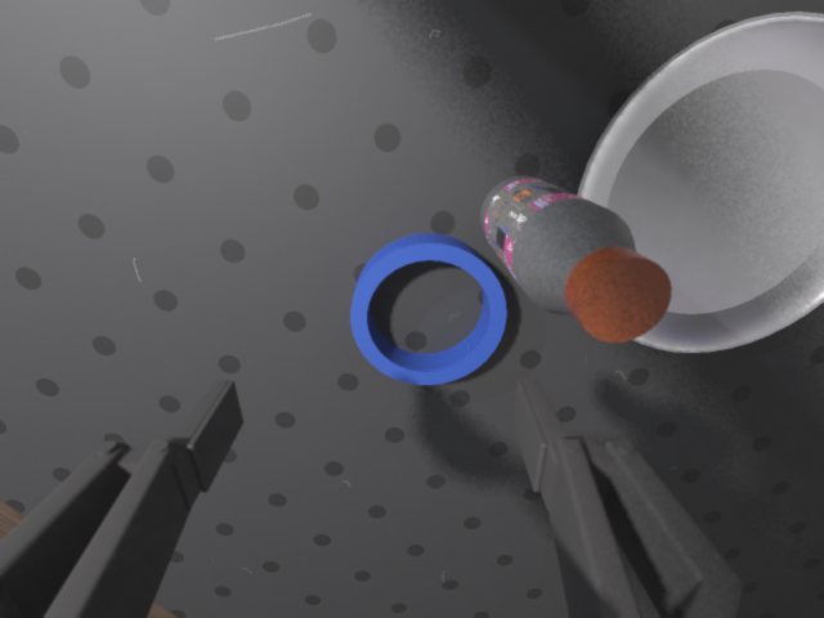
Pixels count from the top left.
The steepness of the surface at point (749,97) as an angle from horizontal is 0 deg.
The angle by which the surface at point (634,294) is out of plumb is 90 deg.
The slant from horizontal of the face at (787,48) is 20 deg.
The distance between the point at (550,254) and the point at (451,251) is 0.090 m.
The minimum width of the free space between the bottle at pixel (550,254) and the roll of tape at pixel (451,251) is 0.009 m.
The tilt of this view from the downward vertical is 24 deg.
